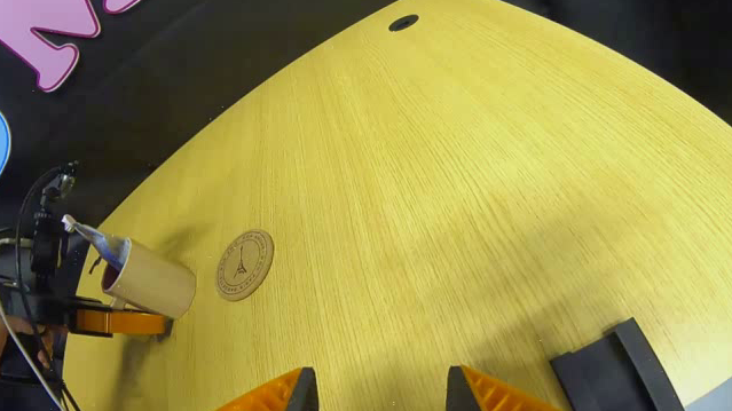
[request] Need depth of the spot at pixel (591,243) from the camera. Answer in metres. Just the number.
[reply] 0.197
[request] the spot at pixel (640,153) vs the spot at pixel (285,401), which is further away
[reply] spot at pixel (640,153)
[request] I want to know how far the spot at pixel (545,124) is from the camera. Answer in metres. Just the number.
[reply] 0.268
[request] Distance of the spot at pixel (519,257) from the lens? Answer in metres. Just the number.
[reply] 0.221
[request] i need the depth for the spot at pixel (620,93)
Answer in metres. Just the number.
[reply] 0.240
